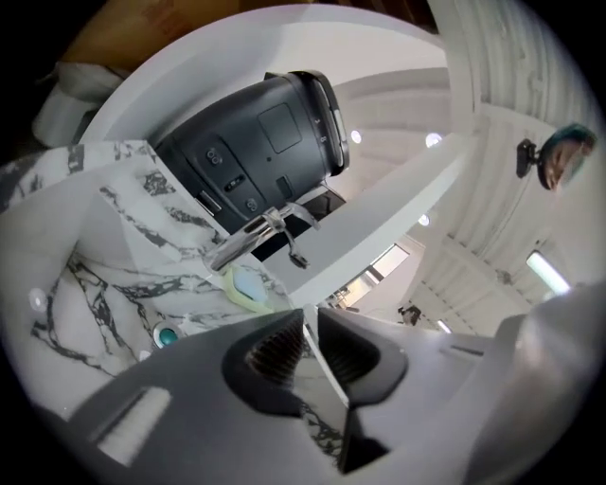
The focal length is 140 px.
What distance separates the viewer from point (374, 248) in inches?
22.29

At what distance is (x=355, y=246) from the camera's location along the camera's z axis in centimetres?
49.4

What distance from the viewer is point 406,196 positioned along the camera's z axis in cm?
53.4

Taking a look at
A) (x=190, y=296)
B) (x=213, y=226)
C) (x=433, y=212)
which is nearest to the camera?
(x=190, y=296)

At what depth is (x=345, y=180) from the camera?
5.297 m

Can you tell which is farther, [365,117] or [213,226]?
[365,117]

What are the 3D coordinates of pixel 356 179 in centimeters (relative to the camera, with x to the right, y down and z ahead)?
(197.9, -237.8, 504.0)

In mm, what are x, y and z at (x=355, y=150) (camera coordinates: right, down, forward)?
(2073, -3740, 5074)

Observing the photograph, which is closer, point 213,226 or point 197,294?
point 197,294

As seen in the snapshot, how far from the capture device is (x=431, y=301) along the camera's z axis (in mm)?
2909

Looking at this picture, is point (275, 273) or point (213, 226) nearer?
point (213, 226)

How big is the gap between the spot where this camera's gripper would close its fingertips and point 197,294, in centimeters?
19.7

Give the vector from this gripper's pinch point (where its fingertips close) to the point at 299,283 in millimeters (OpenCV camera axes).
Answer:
(-26, 96, 383)

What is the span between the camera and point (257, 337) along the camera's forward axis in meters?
0.065

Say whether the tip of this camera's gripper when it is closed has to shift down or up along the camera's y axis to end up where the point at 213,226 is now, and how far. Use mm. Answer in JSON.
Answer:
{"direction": "up", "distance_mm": 79}

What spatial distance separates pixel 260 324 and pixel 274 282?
30.2 centimetres

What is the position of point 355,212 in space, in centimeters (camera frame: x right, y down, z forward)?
(22.4, -12.7, 60.3)

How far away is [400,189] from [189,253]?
2.555 ft

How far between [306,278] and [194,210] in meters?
0.396

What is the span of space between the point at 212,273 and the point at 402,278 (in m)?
5.948

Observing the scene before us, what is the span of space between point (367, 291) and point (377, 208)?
17.767 ft

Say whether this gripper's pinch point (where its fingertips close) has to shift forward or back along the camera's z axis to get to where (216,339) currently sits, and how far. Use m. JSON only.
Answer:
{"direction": "back", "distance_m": 0.052}

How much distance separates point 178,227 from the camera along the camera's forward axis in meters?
0.184

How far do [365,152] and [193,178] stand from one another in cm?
639.0

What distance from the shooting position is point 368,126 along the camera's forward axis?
421.1 cm

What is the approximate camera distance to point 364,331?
69 millimetres

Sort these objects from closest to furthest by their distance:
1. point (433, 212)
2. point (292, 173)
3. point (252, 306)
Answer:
point (252, 306)
point (292, 173)
point (433, 212)
